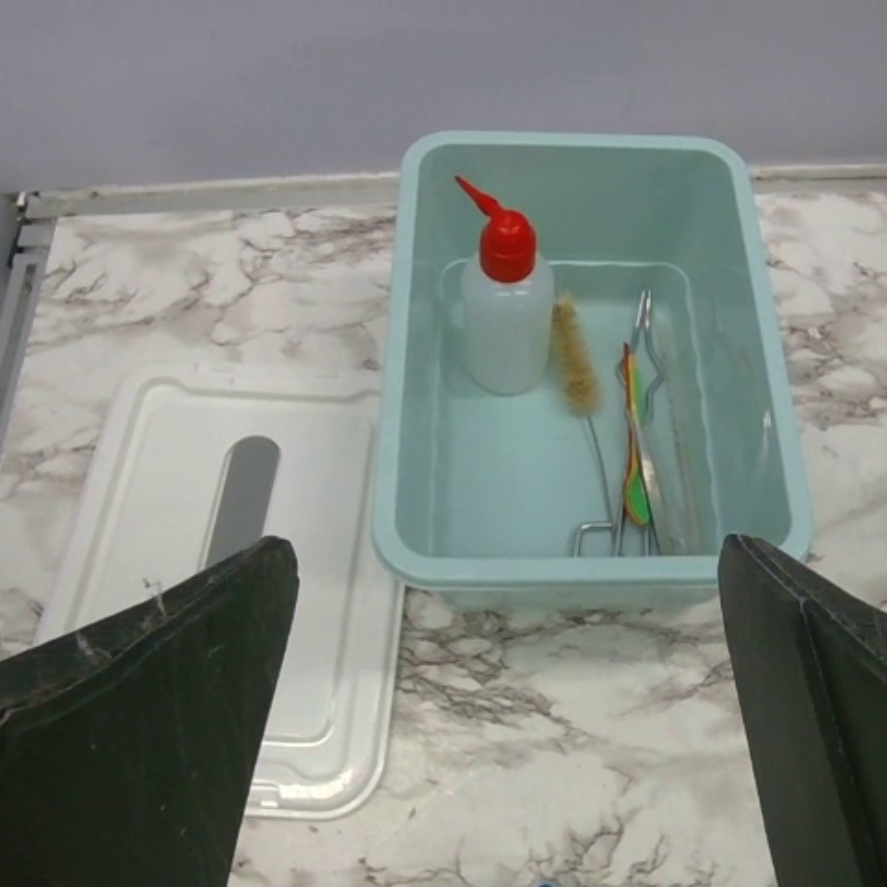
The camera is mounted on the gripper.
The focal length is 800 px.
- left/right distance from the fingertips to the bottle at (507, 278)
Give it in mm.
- 16 mm left
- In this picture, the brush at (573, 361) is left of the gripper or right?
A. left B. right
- B
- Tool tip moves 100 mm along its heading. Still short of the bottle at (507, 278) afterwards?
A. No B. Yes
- B
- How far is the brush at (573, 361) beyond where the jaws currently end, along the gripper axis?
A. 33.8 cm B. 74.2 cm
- A
